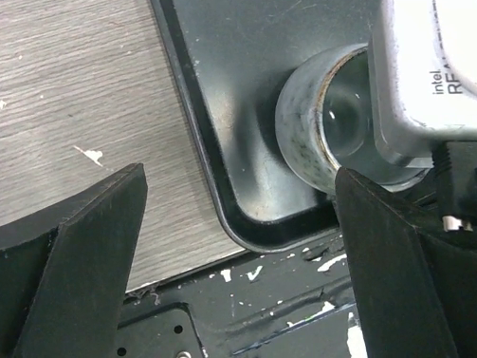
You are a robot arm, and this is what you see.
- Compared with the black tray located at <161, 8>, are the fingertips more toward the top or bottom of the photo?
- The fingertips are closer to the bottom edge than the black tray located at <161, 8>.
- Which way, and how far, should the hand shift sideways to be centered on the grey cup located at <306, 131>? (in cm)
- Something like 4 cm to the right.
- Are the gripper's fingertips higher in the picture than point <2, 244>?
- Yes.
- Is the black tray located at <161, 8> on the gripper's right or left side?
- Left, judging by the image.
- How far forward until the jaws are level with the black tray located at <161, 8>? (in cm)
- Something like 13 cm.
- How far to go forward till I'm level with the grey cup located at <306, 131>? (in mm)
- Around 45 mm forward.
